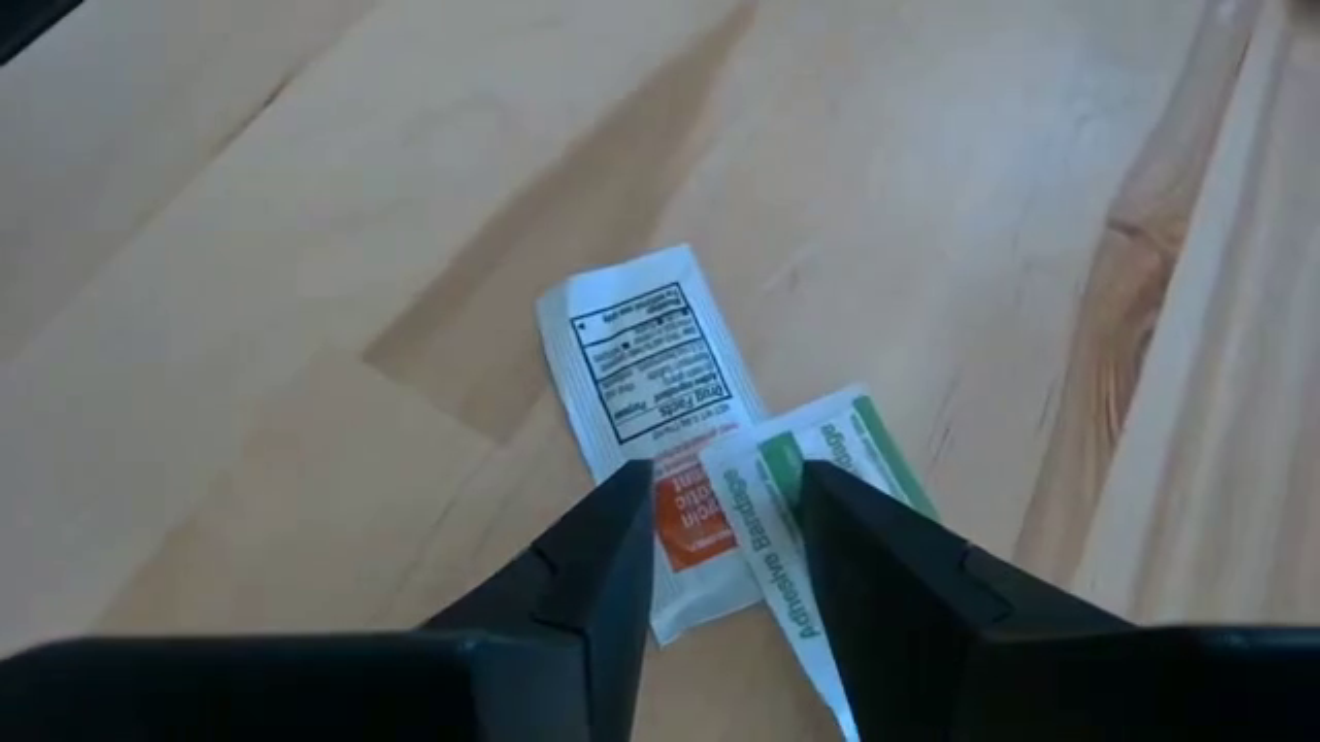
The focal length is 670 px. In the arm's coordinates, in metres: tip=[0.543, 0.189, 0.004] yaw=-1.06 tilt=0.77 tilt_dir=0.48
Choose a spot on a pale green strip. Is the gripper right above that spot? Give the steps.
Pale green strip: pixel (780, 466)
Spot straight below the gripper: (734, 490)
Offset right in the picture ≈ 0.008 m
Offset up in the picture ≈ 0.005 m
Picture right, in the arm's axes = (cos(yaw), sin(yaw)) = (cos(-1.06), sin(-1.06)) = (0.489, -0.872)
Picture up, in the arm's axes = (-sin(yaw), cos(yaw)) = (0.872, 0.489)
Move = offset right · picture right + offset up · picture up = 0.008 · (0.489, -0.872) + 0.005 · (0.872, 0.489) = (0.008, -0.005) m
Target = tip + move = (0.543, 0.189) + (0.008, -0.005) = (0.551, 0.184) m
Distance to move = √(0.008² + (-0.005)²) = 0.009 m
Lined up (within 0.02 m)? 0.009 < 0.02, so yes
